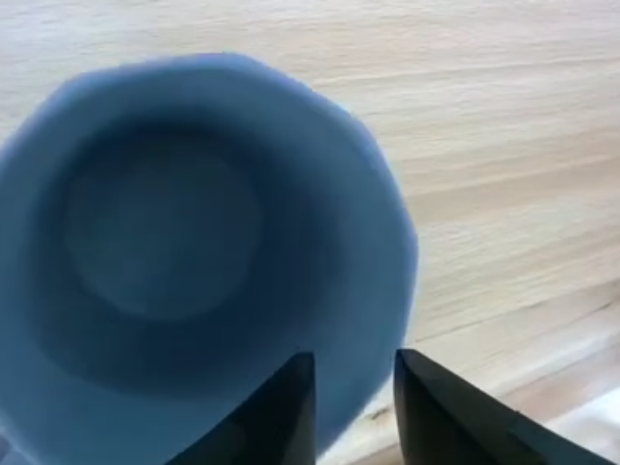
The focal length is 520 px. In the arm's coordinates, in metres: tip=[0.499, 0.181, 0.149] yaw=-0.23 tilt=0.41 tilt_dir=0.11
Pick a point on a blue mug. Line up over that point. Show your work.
Blue mug: pixel (179, 263)
Going straight down, the gripper lands at: (261, 302)
Offset right in the picture ≈ -0.022 m
Offset up in the picture ≈ 0.011 m
Picture right, in the arm's axes = (cos(yaw), sin(yaw)) = (cos(-0.23), sin(-0.23)) = (0.974, -0.228)
Picture up, in the arm's axes = (-sin(yaw), cos(yaw)) = (0.228, 0.974)
Move = offset right * picture right + offset up * picture up = -0.022 * (0.974, -0.228) + 0.011 * (0.228, 0.974) = (-0.019, 0.016) m
New position = tip + move = (0.499, 0.181) + (-0.019, 0.016) = (0.480, 0.197) m
Length of the move = sqrt((-0.019)^2 + 0.016^2) = 0.025 m
Already lined up (within 0.02 m)? 0.025 >= 0.02, so no
